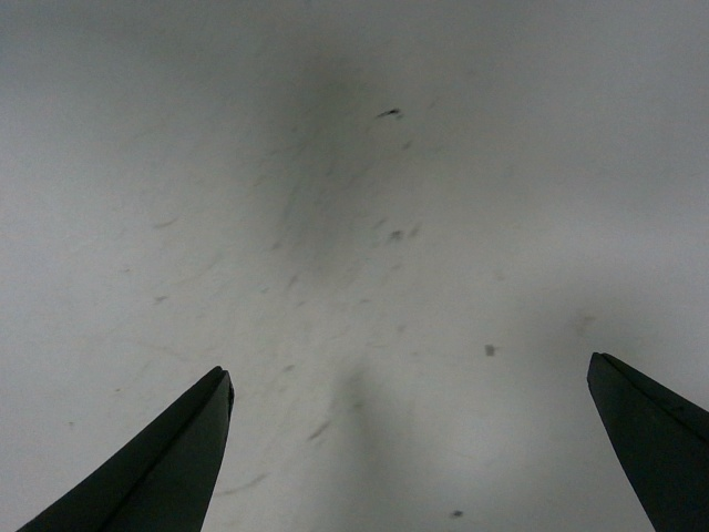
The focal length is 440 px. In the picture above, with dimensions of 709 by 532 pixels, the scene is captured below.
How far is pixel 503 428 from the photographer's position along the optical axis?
176 millimetres

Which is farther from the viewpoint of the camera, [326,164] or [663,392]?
[326,164]

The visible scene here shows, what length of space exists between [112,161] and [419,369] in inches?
5.23

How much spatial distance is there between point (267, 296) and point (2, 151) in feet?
0.318

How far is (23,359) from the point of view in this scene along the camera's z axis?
0.142 meters

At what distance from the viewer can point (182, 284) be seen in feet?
0.494

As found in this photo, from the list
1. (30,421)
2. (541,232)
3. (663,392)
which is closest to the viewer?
(663,392)

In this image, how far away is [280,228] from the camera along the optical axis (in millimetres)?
155

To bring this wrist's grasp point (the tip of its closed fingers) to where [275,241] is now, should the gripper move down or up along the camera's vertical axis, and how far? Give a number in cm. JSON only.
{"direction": "up", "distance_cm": 3.3}

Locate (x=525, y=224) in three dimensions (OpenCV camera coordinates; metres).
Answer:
(0.070, -0.019, 0.180)

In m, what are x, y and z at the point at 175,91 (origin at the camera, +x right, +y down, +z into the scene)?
(-0.061, -0.062, 0.150)

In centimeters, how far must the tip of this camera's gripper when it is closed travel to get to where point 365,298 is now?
6.3

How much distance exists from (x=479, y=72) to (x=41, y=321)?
0.609ft

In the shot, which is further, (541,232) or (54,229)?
(541,232)

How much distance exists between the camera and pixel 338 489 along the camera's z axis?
16.2cm

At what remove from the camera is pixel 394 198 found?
17.0cm

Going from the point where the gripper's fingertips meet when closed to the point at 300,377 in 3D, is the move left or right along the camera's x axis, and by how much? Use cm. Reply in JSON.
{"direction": "left", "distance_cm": 2.7}

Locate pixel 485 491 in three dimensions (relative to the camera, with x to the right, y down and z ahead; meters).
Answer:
(0.052, 0.088, 0.174)

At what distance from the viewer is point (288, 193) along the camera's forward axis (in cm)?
15.6

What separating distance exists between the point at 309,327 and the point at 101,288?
71 millimetres

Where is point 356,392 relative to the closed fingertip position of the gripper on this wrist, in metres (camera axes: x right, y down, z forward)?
(-0.007, 0.022, 0.063)

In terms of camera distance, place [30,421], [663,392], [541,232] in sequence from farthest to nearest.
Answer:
[541,232] → [30,421] → [663,392]

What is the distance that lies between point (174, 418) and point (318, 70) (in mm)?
129

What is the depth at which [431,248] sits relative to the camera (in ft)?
0.565

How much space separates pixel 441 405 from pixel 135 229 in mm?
129

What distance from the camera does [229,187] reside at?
15.3 cm
